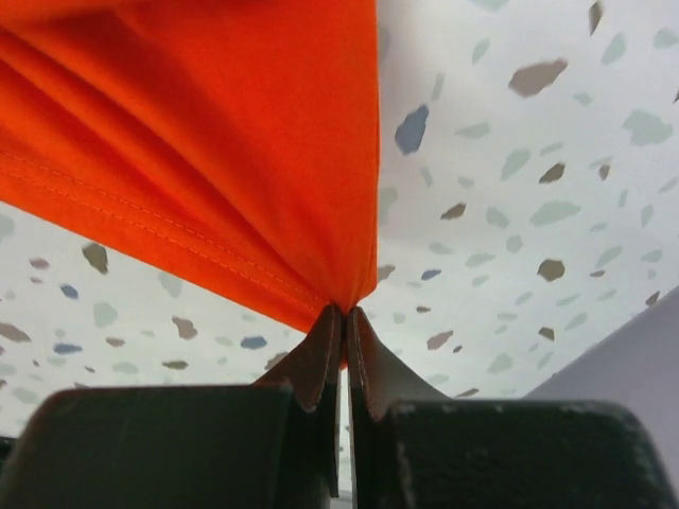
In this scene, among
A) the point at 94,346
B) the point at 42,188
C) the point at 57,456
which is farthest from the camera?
the point at 94,346

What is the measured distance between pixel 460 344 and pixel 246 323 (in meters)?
0.14

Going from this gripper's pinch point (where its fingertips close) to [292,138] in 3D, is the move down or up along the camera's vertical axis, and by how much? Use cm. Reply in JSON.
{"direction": "up", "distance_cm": 6.4}

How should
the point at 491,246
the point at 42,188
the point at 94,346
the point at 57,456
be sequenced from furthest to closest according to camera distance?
the point at 94,346, the point at 491,246, the point at 42,188, the point at 57,456

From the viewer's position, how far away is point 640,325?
0.28 metres

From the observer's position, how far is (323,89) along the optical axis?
0.485 feet

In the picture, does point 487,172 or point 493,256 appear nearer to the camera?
point 487,172

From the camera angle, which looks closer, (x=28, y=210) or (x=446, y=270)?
(x=28, y=210)

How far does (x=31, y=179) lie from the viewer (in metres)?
0.17

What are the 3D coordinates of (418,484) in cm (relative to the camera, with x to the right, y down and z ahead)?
(0.5, 1.6, 2.9)

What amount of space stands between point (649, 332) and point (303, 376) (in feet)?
0.95

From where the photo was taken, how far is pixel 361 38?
0.459 feet

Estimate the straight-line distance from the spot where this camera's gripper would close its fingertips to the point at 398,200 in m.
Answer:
0.07

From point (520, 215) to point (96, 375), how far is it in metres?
0.27

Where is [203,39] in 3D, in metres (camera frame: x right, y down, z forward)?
(-0.050, -0.077, 0.144)

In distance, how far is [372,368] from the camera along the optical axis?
8.6 cm

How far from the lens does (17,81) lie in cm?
15.1

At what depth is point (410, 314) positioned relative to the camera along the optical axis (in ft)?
0.82

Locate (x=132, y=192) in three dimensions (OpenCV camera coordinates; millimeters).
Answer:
(-92, -29, 177)

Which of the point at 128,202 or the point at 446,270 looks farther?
the point at 446,270

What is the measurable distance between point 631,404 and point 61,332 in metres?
0.37

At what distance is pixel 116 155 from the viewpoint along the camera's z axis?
169 millimetres

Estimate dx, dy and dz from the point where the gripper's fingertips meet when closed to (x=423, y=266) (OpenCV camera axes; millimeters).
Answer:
(43, -15, 78)

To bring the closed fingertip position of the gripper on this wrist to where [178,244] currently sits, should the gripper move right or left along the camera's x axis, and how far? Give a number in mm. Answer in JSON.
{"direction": "left", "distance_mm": 75}

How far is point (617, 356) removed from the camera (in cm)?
29.1

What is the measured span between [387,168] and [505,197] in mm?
62

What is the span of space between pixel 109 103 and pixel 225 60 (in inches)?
1.94
